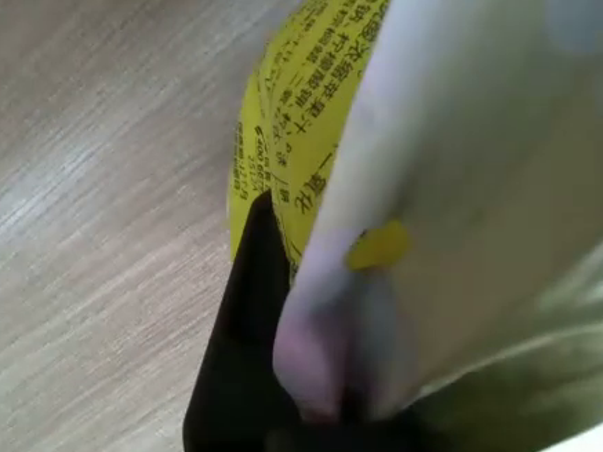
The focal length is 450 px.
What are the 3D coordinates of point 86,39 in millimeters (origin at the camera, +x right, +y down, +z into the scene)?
(-86, -75, 174)

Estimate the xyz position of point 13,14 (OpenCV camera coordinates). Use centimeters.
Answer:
(-11.5, -8.5, 17.0)

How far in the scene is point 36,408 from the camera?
21.4 centimetres

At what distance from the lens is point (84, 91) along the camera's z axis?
0.179 meters

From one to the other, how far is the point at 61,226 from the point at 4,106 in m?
0.055

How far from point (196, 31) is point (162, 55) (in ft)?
0.055

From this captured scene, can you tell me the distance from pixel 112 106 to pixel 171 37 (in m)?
0.037

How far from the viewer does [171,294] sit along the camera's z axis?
0.662 feet

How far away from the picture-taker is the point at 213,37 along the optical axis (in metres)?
0.176

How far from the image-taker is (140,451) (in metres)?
0.222

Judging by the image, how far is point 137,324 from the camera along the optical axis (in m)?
0.205

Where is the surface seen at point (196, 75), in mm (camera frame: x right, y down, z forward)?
(-42, -61, 179)

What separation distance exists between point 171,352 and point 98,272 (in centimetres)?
5.1

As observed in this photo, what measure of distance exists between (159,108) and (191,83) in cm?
1.7

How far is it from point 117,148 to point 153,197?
25 millimetres

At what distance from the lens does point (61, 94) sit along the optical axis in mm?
179

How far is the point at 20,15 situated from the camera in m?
0.171

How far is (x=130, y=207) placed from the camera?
19.1cm
